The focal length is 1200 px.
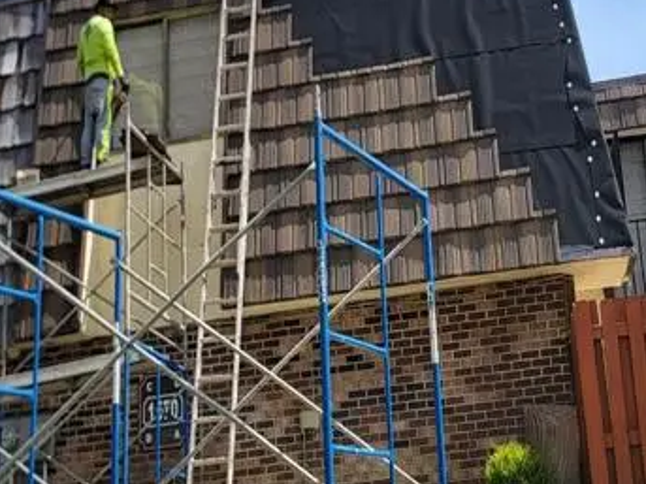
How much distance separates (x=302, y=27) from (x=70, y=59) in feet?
7.39

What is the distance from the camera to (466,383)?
9.36m

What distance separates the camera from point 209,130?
1087 cm

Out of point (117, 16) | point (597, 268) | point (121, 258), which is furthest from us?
point (117, 16)

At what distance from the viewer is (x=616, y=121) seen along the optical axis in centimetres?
1373

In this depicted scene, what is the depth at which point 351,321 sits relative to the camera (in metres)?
9.86

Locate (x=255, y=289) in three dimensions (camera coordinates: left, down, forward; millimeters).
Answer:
(554, 384, 9794)

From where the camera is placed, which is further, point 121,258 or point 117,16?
point 117,16

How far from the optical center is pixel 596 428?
344 inches

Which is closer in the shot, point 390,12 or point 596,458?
point 596,458

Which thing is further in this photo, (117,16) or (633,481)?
(117,16)

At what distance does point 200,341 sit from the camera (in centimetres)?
907

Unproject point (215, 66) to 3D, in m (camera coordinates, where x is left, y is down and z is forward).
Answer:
(1.00, -1.63, 11.18)

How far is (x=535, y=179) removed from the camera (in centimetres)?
972

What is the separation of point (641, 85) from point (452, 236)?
5.40m

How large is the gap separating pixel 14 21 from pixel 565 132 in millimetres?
5521

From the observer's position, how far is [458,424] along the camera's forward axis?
9.24m

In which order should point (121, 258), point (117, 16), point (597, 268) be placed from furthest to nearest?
point (117, 16)
point (597, 268)
point (121, 258)

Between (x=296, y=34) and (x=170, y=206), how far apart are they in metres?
1.93

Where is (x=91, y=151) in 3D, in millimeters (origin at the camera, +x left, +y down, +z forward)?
(2018, -789, 10391)

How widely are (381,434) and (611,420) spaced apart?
1.74m

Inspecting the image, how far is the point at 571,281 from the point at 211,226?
2.96m

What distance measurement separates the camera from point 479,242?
9.50 metres
